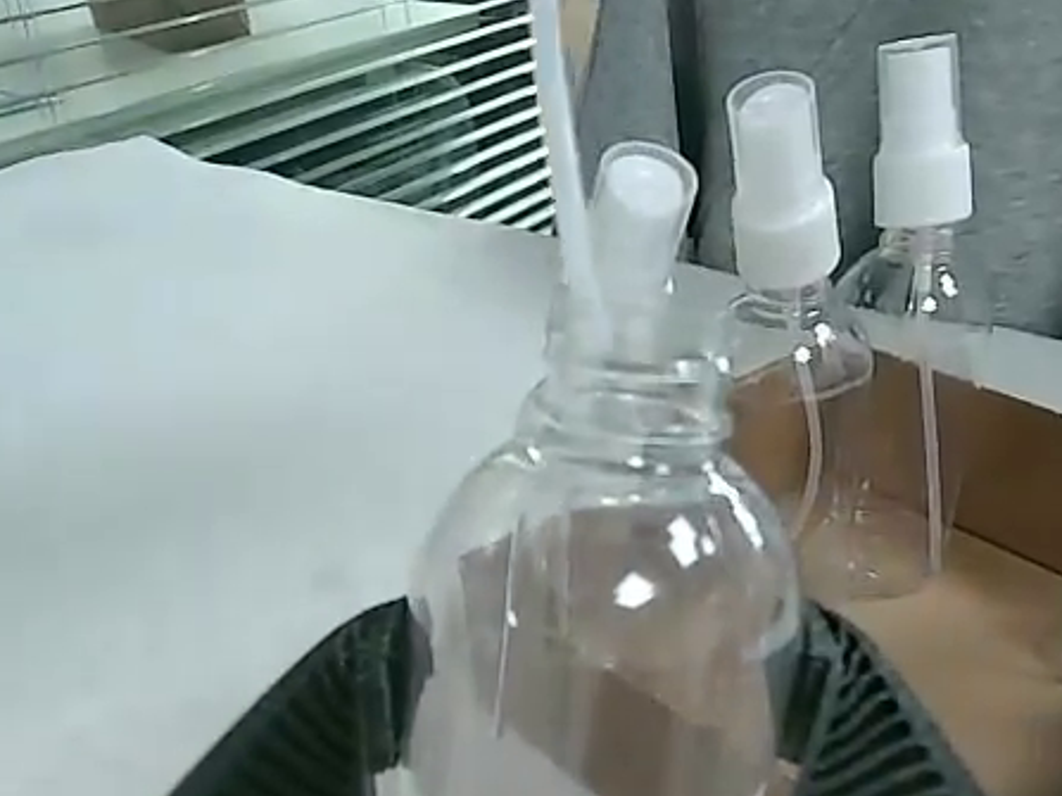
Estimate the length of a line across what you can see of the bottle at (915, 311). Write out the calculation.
Actual span ≈ 15.2 cm
Edge pixels: (913, 39), (918, 585)
Apparent span = sqrt((918 - 913)^2 + (585 - 39)^2) = 546 px
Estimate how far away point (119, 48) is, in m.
0.74
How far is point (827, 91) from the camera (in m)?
0.43
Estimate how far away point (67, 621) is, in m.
0.32
